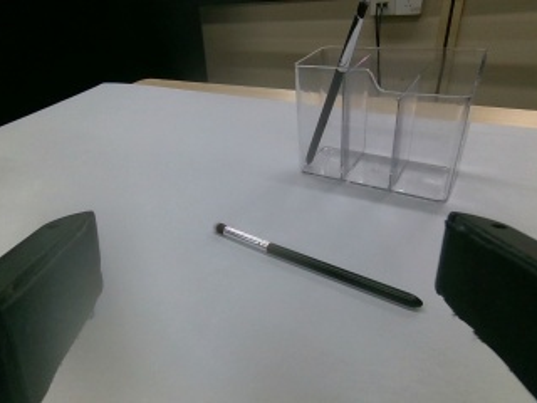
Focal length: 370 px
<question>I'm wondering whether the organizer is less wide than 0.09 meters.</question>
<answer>no</answer>
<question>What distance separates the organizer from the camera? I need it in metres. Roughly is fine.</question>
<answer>0.28 meters</answer>
